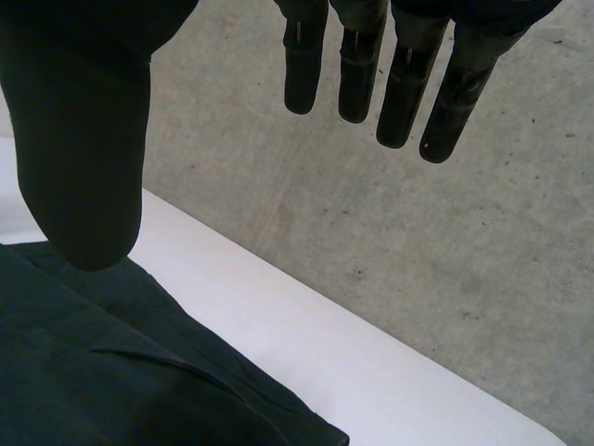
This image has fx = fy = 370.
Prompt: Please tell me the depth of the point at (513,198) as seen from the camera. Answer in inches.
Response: 23.9 inches from the camera.

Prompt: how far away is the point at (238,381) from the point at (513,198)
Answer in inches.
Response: Roughly 20.7 inches.

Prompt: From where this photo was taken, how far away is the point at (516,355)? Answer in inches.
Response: 24.7 inches or so.

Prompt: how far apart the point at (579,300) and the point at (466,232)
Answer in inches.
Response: Just about 8.0 inches.

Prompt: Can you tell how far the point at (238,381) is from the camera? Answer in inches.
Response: I'd say 14.5 inches.

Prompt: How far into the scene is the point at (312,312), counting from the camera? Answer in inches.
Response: Approximately 24.9 inches.

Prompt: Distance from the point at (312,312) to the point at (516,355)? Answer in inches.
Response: I'd say 14.3 inches.

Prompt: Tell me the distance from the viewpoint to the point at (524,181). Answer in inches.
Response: The depth is 23.6 inches.

